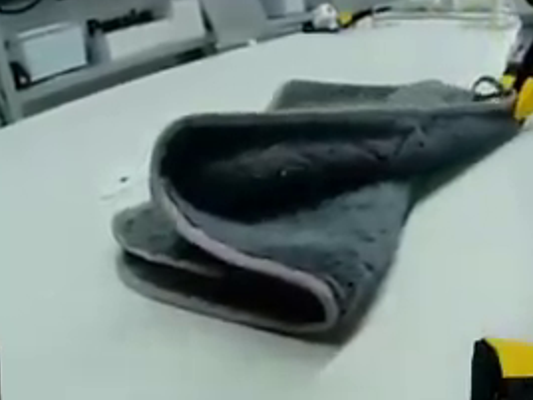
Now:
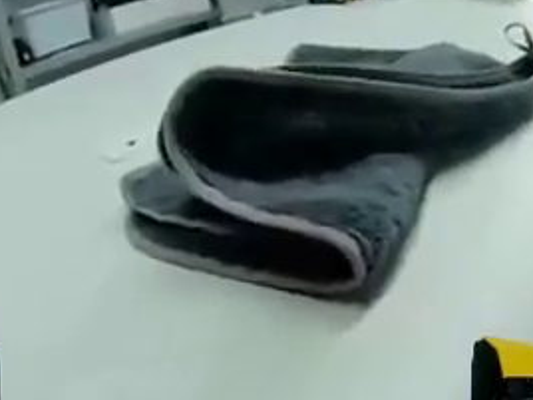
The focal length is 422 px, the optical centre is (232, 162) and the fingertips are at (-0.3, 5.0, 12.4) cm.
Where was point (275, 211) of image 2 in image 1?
[255, 256]
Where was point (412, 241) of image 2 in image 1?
[388, 280]
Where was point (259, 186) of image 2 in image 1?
[242, 228]
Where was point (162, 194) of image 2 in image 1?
[151, 233]
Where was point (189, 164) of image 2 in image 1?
[176, 206]
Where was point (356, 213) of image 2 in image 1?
[332, 260]
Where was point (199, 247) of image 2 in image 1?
[186, 287]
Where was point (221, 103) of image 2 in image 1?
[206, 148]
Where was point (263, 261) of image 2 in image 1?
[245, 302]
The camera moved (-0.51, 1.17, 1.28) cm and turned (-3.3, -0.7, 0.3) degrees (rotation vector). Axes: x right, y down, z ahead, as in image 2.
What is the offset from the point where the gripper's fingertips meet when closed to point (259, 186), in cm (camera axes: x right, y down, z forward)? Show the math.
Match in image 1: (242, 228)
Lens distortion: too large to triangulate
Estimated depth ≈ 21.3 cm
Right of the camera = (x − centre x) × depth ÷ focal length = (259 − 232) × 21.3 ÷ 422 = 1.4 cm
Down from the camera = (y − centre y) × depth ÷ focal length = (186 − 162) × 21.3 ÷ 422 = 1.2 cm
From the fingertips = (right, down, depth) − fingertips = (1.4, 1.2, 21.3) − (-0.3, 5.0, 12.4) = (1.7, -3.8, 8.9) cm
Between the fingers? no
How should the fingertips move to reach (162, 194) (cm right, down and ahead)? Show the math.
Match in image 1: (151, 233)
Lens distortion: too large to triangulate
Estimated depth ≈ 25.6 cm
Right of the camera = (x − centre x) × depth ÷ focal length = (162 − 232) × 25.6 ÷ 422 = -4.2 cm
Down from the camera = (y − centre y) × depth ÷ focal length = (194 − 162) × 25.6 ÷ 422 = 1.9 cm
From the fingertips = (right, down, depth) − fingertips = (-4.2, 1.9, 25.6) − (-0.3, 5.0, 12.4) = (-3.9, -3.1, 13.2) cm
Between the fingers? no
